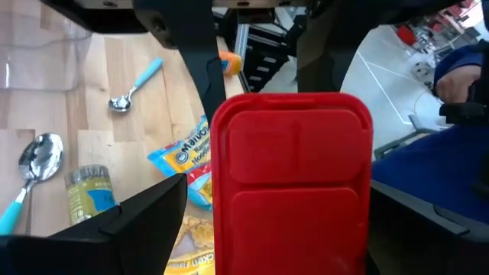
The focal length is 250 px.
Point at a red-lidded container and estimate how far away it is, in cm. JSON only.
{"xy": [291, 140], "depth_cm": 7.0}
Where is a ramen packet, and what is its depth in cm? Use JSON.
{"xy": [191, 262], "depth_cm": 29.4}
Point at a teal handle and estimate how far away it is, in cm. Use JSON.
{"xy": [157, 63], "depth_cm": 45.8}
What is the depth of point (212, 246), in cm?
30.7
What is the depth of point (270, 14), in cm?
13.4
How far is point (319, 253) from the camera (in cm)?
7.4
